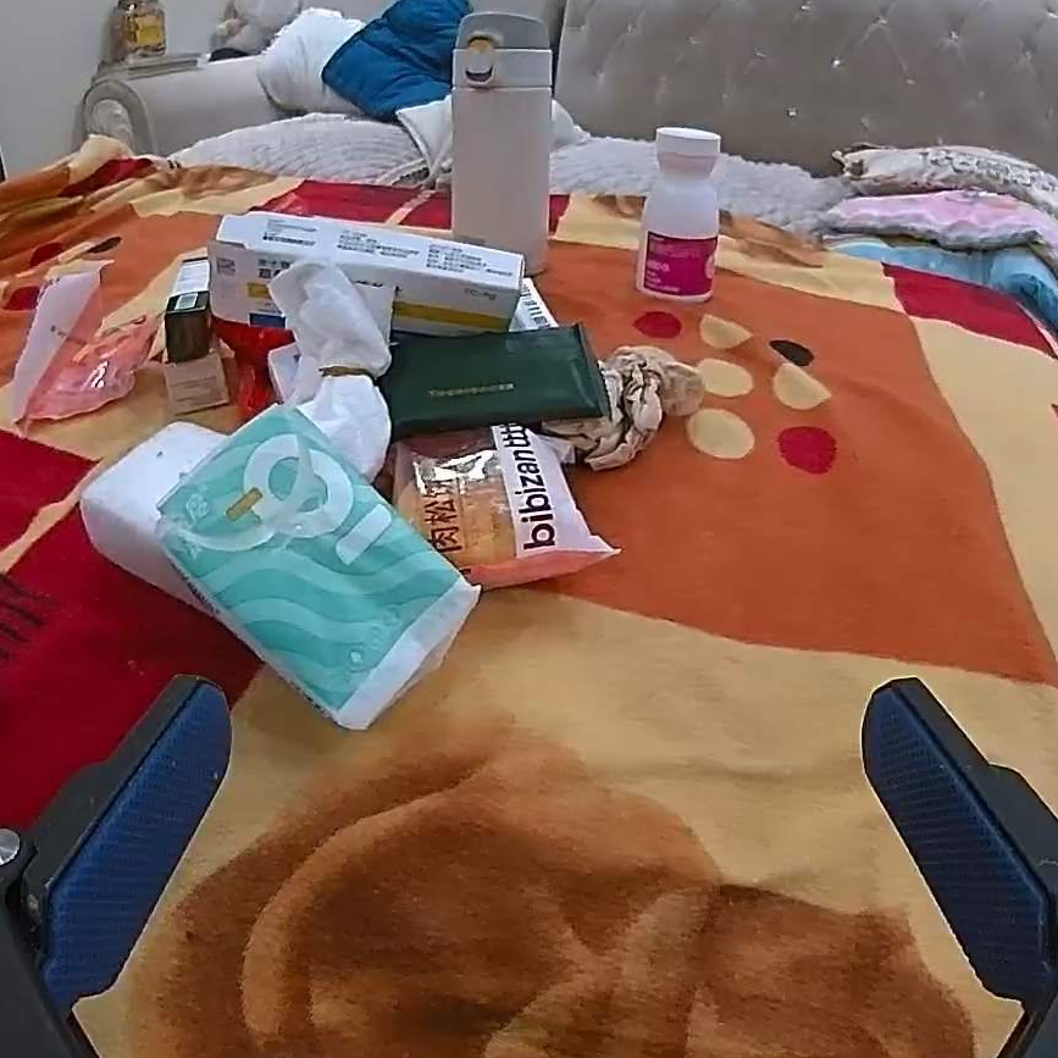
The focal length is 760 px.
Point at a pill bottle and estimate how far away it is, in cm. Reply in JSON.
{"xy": [682, 217], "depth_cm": 43.2}
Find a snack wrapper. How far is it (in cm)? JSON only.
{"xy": [499, 504], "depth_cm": 23.8}
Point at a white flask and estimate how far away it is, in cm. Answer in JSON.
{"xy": [499, 144], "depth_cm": 43.4}
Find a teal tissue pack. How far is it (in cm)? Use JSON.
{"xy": [316, 571], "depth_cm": 18.8}
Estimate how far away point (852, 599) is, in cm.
23.8
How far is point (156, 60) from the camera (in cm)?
149.4
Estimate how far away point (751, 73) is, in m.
1.40
